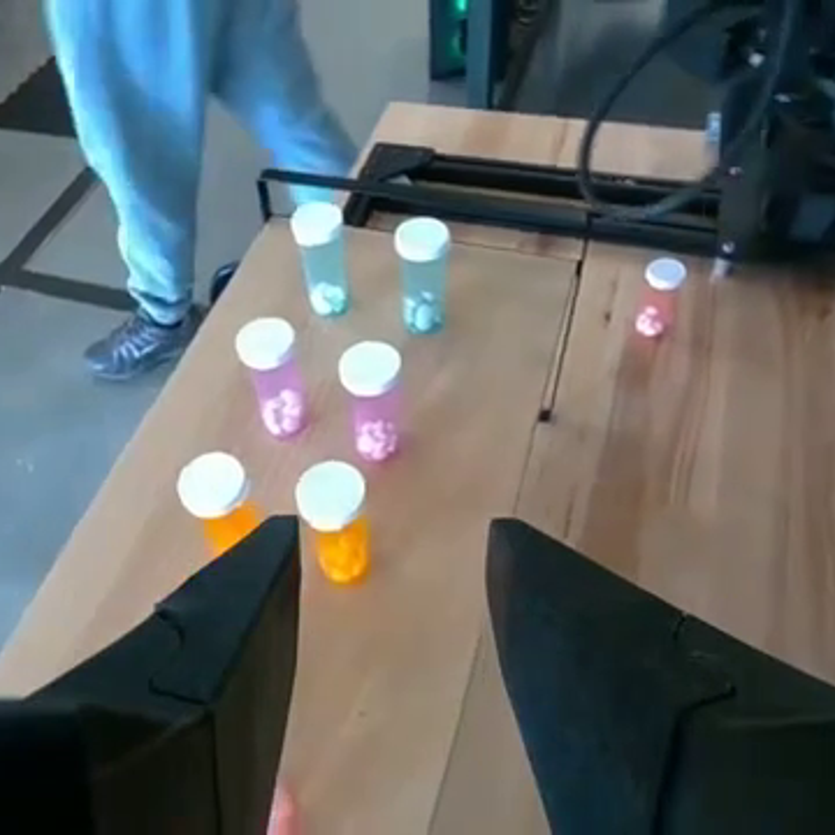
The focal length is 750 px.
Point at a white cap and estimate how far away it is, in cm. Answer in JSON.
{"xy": [330, 485], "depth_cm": 28.7}
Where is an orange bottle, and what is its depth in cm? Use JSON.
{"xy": [212, 476], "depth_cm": 29.6}
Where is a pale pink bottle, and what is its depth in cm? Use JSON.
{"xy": [372, 360], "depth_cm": 32.3}
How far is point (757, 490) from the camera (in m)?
0.494
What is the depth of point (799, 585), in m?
0.452
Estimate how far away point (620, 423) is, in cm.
53.8
